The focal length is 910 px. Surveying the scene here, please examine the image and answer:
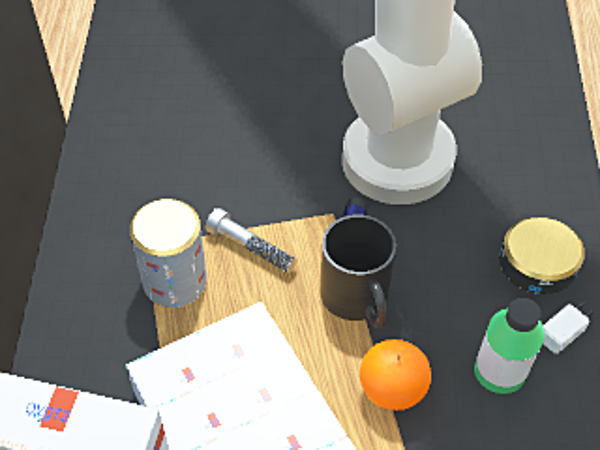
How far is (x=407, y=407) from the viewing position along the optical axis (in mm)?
919

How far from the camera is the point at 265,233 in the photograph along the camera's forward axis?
107.5cm

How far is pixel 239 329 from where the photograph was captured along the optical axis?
0.924 metres

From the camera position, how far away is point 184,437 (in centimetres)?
85.1

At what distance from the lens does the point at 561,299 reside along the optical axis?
102.6 cm

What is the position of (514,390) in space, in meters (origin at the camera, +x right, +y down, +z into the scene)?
(0.220, 0.172, 0.957)

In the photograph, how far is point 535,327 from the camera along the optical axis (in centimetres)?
87.8

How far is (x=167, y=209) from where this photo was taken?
957mm

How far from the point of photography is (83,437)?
0.603 meters

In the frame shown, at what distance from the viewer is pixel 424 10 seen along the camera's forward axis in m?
0.917

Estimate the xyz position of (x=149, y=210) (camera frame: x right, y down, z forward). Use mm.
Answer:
(-160, -15, 955)
